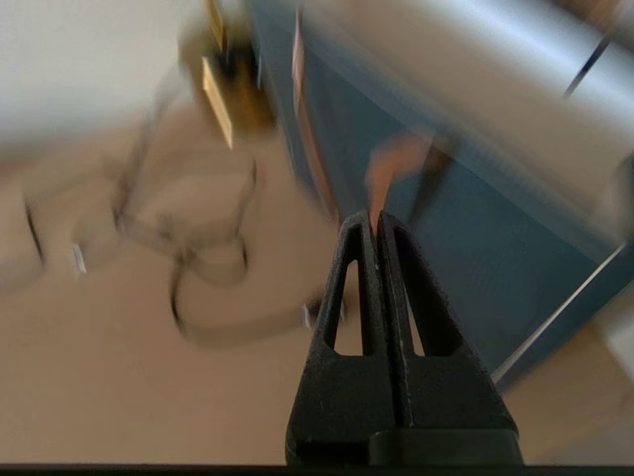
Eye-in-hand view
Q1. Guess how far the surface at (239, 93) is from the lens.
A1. It's 515 mm away.

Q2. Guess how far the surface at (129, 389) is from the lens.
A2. It's 416 mm away.

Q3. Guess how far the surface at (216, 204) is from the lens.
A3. It's 488 mm away.

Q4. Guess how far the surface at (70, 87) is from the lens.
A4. It's 552 mm away.

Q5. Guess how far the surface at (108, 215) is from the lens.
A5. It's 495 mm away.

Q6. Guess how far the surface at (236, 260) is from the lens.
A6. It's 454 mm away.

